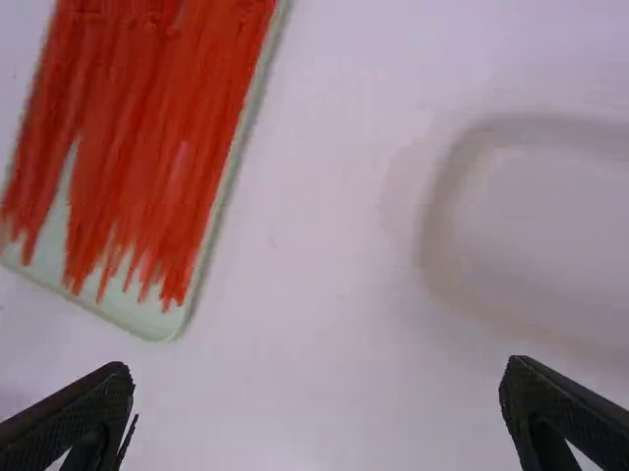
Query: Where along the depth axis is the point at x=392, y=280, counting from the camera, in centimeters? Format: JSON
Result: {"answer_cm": 28.1}
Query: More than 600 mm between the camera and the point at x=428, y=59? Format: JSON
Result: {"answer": false}
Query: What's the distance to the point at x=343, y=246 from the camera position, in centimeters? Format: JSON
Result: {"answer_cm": 29.4}
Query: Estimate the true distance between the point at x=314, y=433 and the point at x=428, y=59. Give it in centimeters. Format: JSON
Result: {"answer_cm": 29.3}
